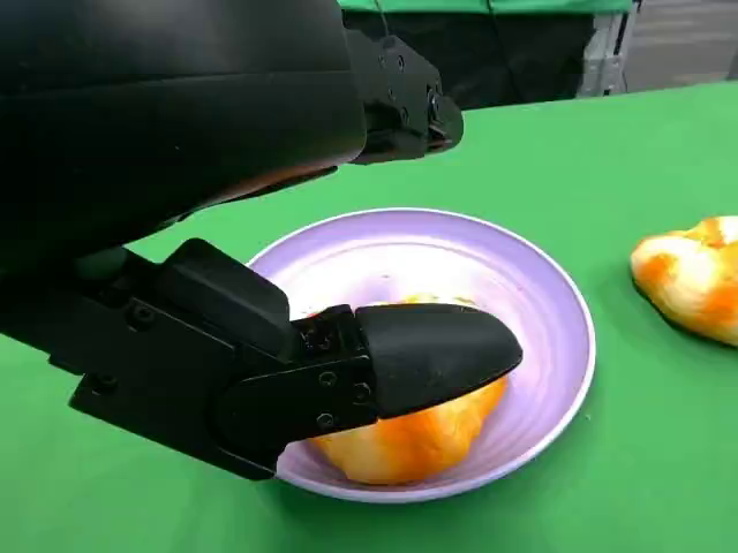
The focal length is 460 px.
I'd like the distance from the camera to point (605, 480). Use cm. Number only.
18

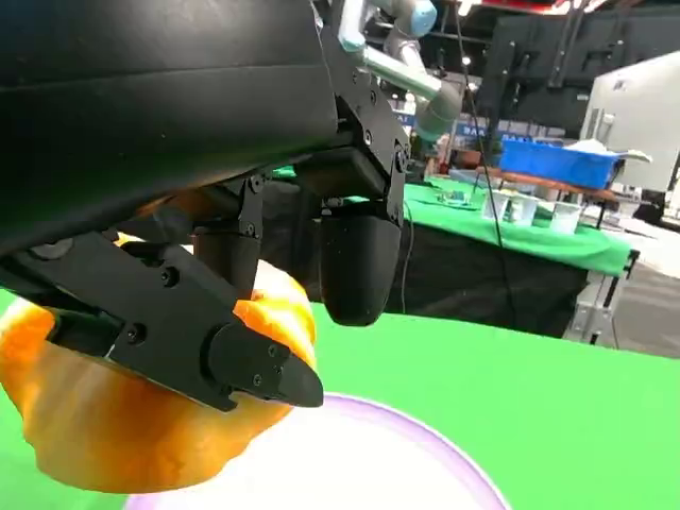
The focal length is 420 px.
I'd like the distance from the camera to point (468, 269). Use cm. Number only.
87

